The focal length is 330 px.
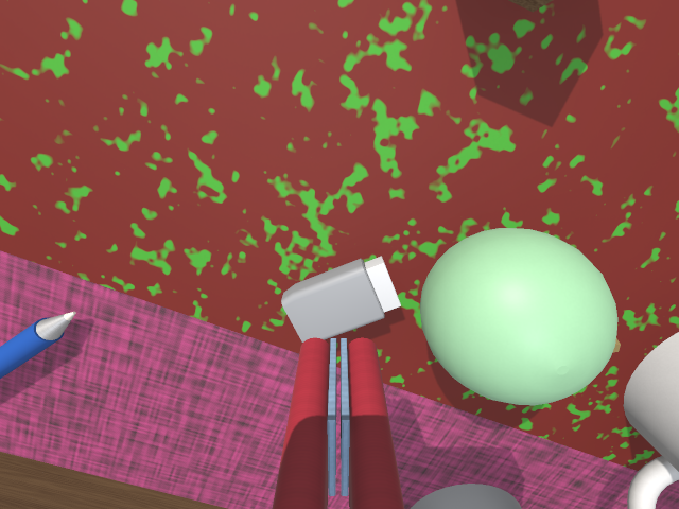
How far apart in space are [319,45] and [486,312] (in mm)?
102

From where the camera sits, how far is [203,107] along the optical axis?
0.117 m

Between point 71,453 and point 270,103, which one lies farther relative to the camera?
point 71,453

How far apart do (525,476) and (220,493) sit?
178mm

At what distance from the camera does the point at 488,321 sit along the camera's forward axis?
9.1 cm

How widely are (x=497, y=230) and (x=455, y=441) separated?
0.430 feet

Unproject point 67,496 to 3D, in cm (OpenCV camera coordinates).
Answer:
(-94.7, 84.4, 113.3)

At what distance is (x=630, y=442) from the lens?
0.593 feet

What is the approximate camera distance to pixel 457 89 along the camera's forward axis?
0.382 feet

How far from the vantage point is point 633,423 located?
16.9 cm

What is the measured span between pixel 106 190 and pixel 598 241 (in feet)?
0.661

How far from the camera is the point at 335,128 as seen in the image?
12.0cm

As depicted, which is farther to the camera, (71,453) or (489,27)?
(71,453)

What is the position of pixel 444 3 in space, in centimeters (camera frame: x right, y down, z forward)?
(3.4, -8.3, 10.7)

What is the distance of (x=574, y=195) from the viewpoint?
0.131 m

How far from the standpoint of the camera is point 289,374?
16.0 cm

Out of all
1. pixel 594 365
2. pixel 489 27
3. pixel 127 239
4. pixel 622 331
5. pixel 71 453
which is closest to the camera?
pixel 594 365
